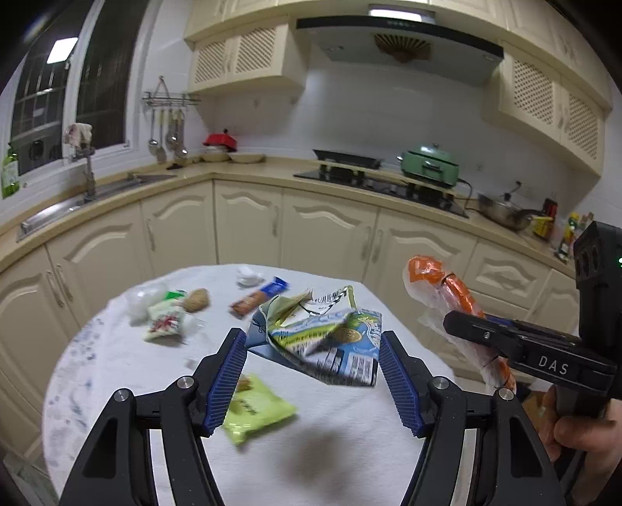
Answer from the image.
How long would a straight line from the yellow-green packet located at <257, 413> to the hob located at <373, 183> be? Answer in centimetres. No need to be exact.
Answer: 108 centimetres
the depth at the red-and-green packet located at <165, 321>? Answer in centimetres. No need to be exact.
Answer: 30 centimetres
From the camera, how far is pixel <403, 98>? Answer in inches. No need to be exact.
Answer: 44 inches
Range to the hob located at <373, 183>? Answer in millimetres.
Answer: 1078 millimetres
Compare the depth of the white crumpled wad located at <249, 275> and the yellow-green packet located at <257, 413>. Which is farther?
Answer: the white crumpled wad
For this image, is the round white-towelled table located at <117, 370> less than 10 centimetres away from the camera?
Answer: no
